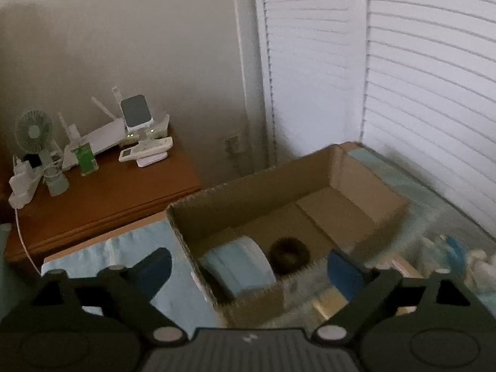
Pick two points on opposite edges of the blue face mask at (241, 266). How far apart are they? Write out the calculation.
Actual span ≈ 5.3 cm
Edges: (214, 278), (265, 256)
Apparent span = √((265 - 214)² + (278 - 256)²) = 56 px
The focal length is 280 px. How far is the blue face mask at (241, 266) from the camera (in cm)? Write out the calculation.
Distance = focal length · actual span / apparent span = 280 · 5.3 / 56 = 26.5 cm
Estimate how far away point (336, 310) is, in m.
0.189
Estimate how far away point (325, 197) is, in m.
0.365
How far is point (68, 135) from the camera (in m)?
0.697
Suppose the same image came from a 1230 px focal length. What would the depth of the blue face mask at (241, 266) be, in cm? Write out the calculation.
Distance = focal length · actual span / apparent span = 1230 · 5.3 / 56 = 116.4 cm
